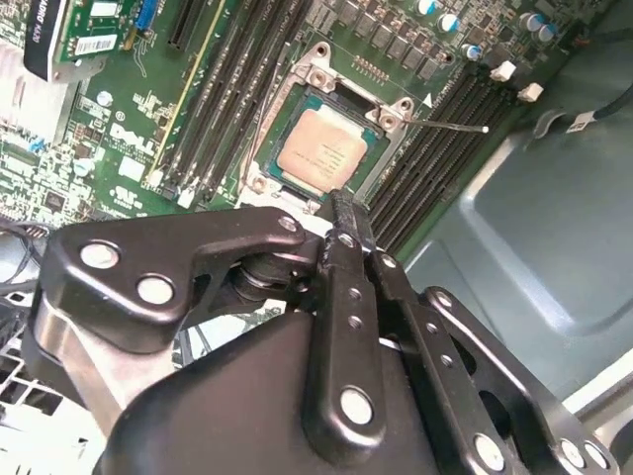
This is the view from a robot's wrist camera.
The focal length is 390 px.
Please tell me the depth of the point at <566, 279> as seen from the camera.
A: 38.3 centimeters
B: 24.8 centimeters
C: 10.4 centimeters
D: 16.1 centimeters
D
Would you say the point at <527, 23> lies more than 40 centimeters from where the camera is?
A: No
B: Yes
A
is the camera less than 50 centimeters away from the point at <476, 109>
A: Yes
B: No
A
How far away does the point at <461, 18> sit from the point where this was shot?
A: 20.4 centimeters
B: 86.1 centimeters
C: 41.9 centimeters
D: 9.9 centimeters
A
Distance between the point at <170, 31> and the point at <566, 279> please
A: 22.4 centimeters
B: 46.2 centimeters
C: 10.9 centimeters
A
